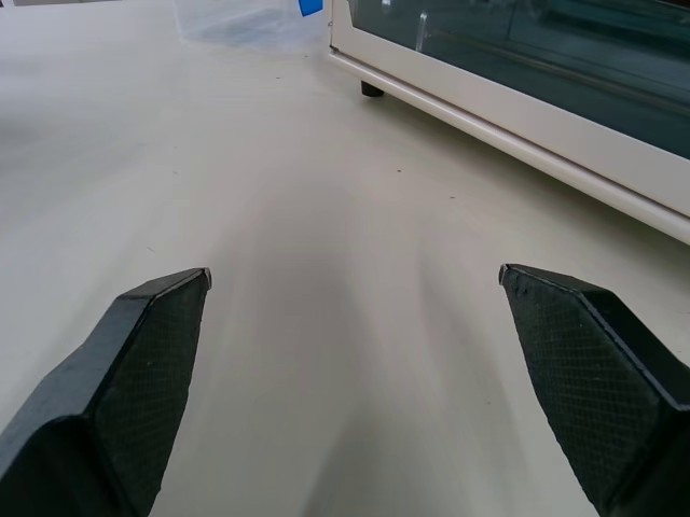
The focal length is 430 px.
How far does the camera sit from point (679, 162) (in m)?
0.148

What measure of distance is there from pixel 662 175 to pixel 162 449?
0.181m

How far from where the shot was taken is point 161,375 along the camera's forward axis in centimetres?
7.2

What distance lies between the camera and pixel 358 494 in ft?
0.357

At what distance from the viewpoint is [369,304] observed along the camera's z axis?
0.524ft

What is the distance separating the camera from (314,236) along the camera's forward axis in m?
0.189

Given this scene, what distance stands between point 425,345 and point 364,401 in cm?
3.0

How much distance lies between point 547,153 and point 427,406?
0.125 m

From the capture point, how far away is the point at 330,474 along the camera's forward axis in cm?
11.2

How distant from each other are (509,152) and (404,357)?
0.372ft

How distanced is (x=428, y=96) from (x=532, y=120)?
0.059m

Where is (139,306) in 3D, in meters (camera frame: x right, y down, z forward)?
(-0.034, 0.008, 0.071)

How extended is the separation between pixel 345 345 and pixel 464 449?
4.9 cm

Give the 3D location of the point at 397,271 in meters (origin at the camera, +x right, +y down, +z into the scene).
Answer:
(0.024, 0.006, 0.173)

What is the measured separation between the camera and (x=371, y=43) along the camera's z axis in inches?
9.31

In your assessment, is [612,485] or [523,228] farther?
[523,228]

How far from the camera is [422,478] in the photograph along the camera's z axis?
0.111 m

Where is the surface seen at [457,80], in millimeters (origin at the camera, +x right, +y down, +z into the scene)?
(57, -86, 205)

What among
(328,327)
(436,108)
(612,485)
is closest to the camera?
(612,485)

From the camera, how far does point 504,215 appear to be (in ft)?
0.671

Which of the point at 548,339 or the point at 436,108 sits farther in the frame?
the point at 436,108

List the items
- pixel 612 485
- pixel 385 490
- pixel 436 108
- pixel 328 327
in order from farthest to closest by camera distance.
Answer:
pixel 436 108
pixel 328 327
pixel 385 490
pixel 612 485

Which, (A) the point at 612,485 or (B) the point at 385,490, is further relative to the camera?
(B) the point at 385,490
